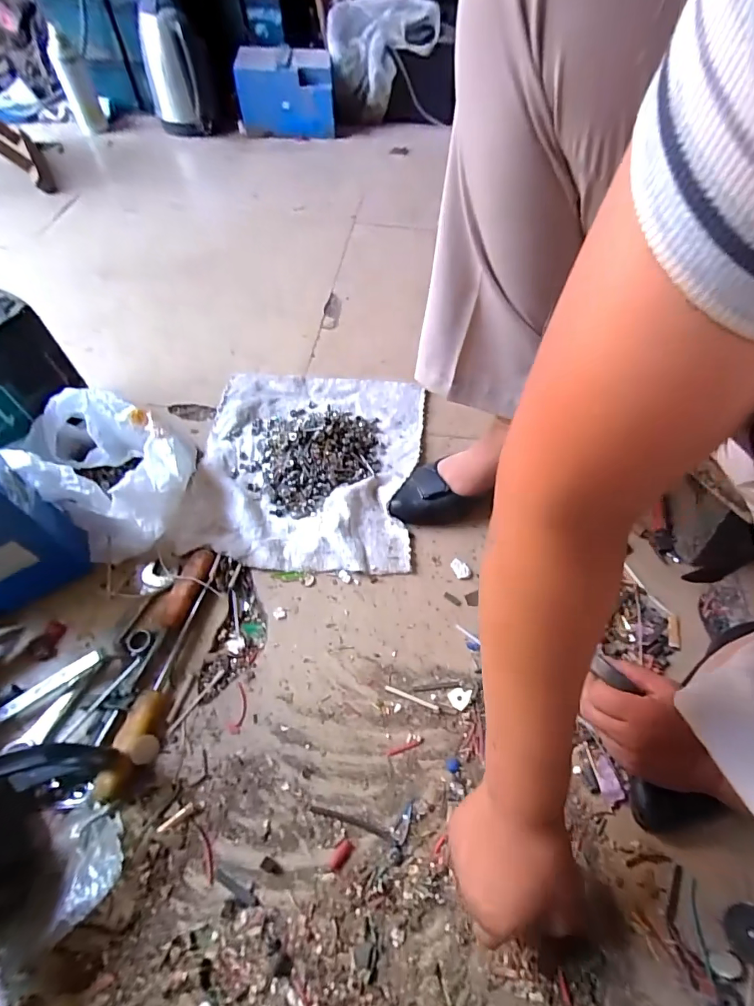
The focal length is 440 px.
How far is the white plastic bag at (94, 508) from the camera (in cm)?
52.9
